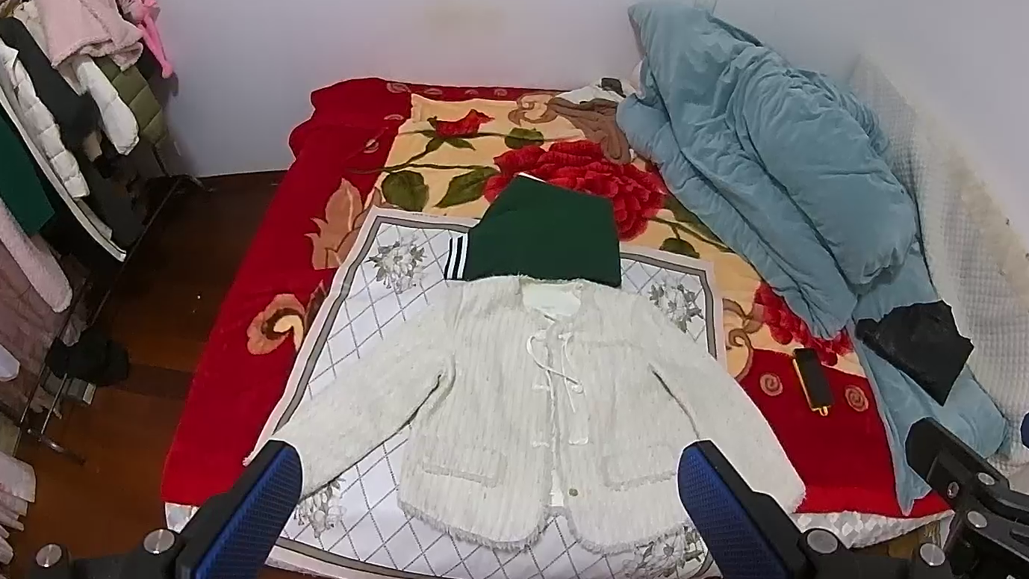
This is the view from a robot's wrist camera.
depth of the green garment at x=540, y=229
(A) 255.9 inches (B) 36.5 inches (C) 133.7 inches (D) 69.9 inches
B
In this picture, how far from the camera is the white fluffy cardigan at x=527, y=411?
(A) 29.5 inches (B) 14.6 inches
A
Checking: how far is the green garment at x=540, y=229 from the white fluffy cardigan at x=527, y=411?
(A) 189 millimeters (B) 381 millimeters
B
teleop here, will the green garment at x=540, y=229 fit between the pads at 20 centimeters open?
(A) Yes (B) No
B
